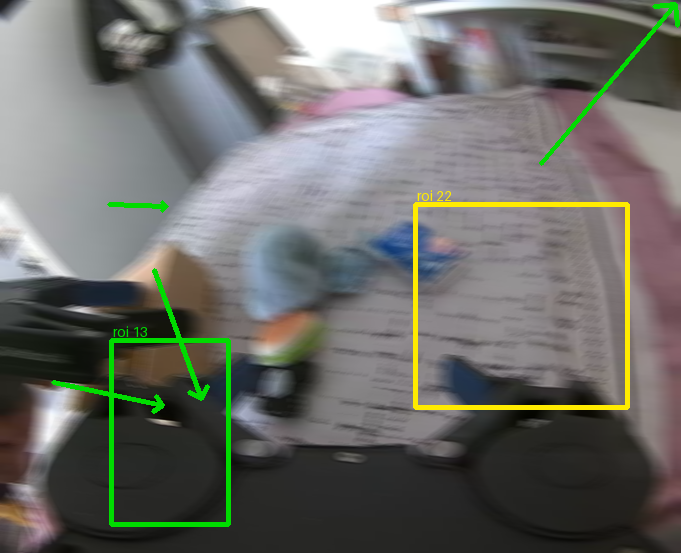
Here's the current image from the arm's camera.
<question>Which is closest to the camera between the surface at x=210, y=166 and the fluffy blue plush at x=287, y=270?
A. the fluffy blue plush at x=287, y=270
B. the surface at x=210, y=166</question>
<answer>A</answer>
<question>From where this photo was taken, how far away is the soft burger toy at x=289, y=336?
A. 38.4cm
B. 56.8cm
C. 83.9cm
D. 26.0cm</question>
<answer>D</answer>
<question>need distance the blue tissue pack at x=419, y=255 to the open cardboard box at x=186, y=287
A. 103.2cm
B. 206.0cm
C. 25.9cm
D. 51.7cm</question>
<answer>C</answer>
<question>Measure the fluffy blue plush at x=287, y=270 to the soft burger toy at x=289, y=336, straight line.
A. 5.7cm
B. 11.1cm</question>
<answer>A</answer>
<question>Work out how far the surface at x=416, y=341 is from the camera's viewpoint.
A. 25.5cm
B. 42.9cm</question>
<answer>A</answer>
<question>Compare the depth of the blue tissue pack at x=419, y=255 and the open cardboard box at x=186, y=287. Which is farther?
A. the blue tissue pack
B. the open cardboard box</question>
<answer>B</answer>
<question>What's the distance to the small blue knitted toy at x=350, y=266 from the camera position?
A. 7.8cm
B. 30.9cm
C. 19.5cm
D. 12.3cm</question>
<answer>B</answer>
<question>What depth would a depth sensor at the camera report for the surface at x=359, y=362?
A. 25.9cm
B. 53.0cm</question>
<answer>A</answer>
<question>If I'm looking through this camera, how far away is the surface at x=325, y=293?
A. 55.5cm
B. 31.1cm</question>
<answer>B</answer>
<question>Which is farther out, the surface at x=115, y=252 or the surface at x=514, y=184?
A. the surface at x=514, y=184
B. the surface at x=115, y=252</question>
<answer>B</answer>
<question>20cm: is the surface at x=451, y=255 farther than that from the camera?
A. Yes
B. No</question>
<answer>A</answer>
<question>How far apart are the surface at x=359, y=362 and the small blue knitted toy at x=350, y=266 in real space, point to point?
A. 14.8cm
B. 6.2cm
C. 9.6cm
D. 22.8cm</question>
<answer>C</answer>
